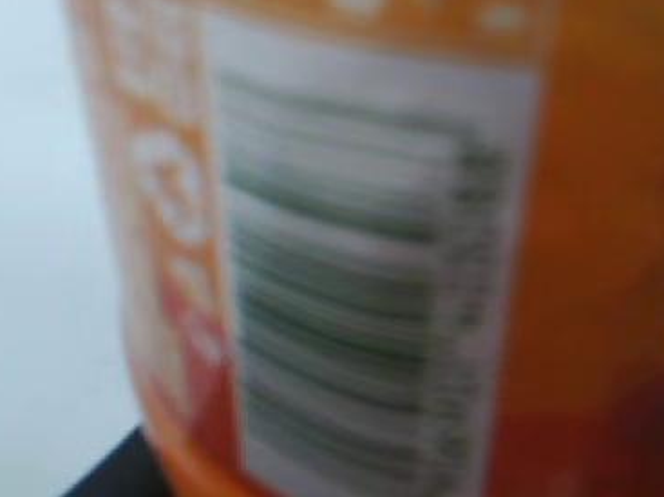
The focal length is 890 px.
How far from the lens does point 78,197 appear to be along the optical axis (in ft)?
0.951

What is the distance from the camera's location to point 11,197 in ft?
0.944

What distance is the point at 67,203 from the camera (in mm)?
288

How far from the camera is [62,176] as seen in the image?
0.298 m

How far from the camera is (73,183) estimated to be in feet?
0.968
